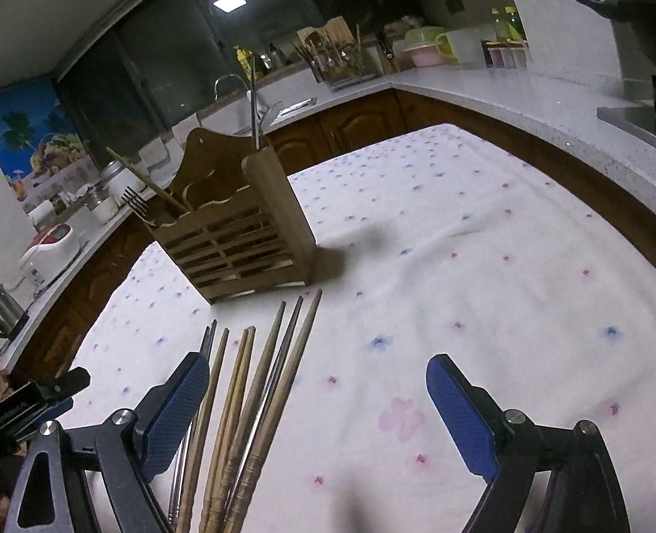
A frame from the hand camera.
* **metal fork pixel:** <136, 204>
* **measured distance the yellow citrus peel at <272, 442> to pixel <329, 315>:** Yellow citrus peel not found
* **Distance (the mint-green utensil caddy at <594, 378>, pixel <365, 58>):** Mint-green utensil caddy not found
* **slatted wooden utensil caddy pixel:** <237, 237>
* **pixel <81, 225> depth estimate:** 140.7 centimeters
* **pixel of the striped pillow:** Not found
